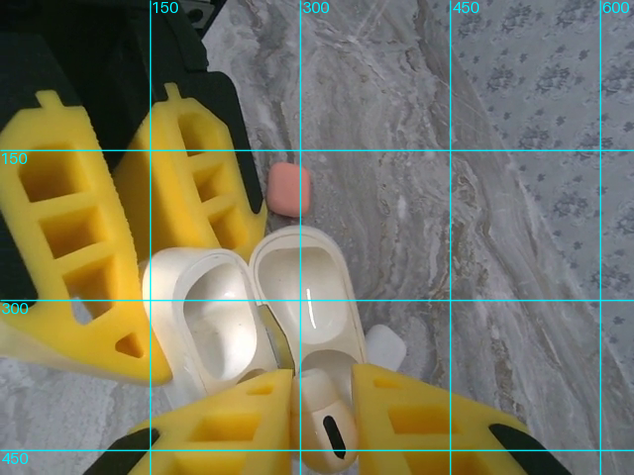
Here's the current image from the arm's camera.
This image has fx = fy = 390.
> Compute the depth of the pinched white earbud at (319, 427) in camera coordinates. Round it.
It's 8 cm away.
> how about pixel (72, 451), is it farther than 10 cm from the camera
Yes.
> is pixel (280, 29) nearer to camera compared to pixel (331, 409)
No.
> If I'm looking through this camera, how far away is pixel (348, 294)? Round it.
Its depth is about 9 cm.
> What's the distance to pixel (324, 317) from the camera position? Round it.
That's 9 cm.
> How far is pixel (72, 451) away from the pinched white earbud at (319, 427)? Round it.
Somewhere around 27 cm.
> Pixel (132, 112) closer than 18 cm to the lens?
Yes.
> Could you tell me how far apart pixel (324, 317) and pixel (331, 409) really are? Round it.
Estimated: 2 cm.
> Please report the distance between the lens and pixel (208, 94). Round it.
It's about 10 cm away.
